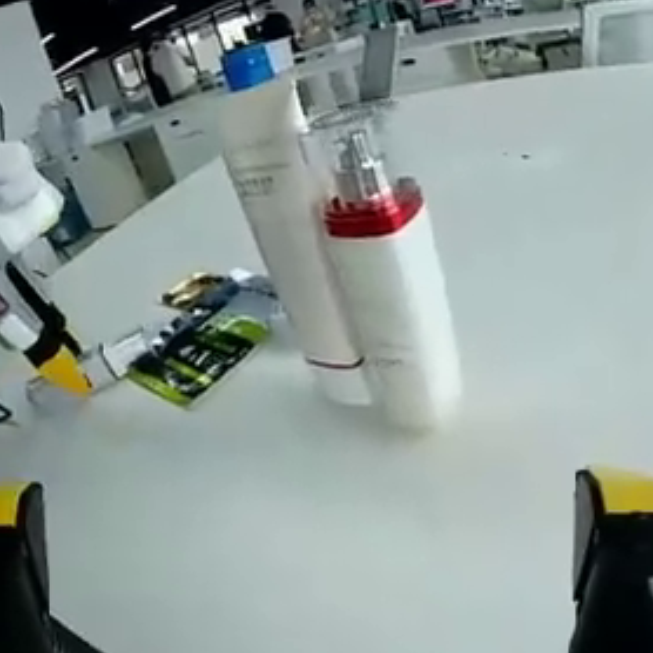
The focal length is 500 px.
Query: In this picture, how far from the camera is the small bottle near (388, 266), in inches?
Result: 8.0 in
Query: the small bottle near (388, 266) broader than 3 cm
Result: Yes
